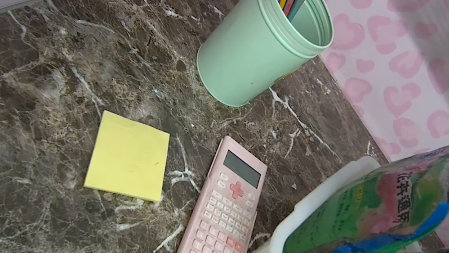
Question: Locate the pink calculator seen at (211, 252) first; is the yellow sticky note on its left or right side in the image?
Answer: left

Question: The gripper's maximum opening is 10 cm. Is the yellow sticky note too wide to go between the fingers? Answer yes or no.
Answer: No

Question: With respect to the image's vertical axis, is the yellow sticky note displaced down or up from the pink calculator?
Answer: up

